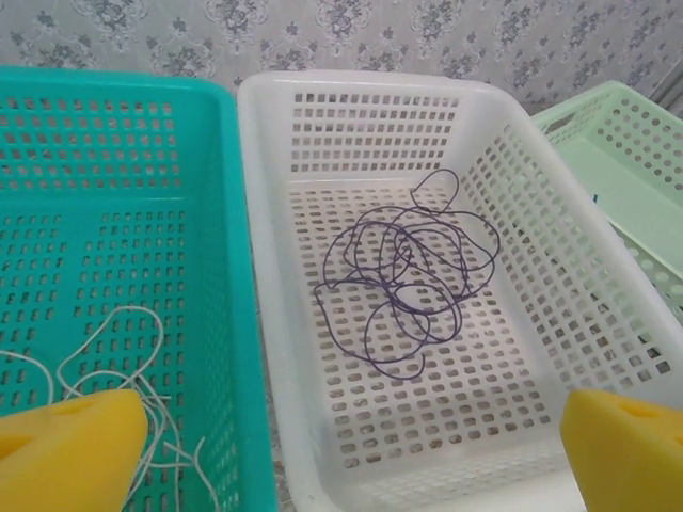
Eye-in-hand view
Would you say pixel (227, 491) or pixel (84, 85) is farther from the camera?

pixel (84, 85)

Camera-to-teal basket at (128, 91) range?

roughly 31.5 cm

Judge whether pixel (224, 15) lies more than 20 cm away from the camera. Write 1 for yes and 0 for no.

1

Let me check the distance from pixel (84, 85) to the teal basket at (128, 91).

roughly 2.9 cm

What is the true 3D distance from pixel (164, 275) to pixel (38, 83)?

roughly 16.3 cm

